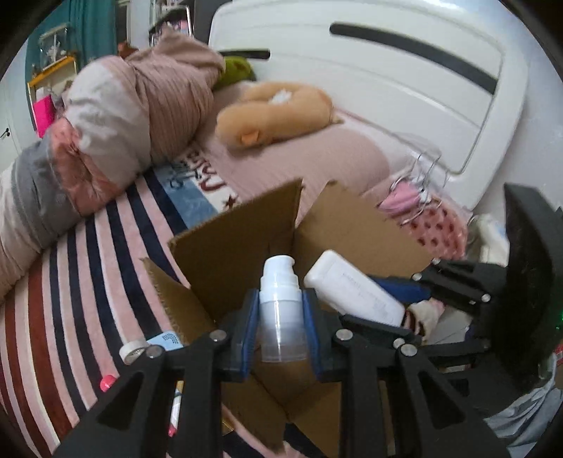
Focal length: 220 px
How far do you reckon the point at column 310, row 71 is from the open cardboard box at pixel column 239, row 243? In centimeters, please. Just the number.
70.9

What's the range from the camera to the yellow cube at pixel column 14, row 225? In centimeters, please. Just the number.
Not in the image

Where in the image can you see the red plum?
No red plum visible

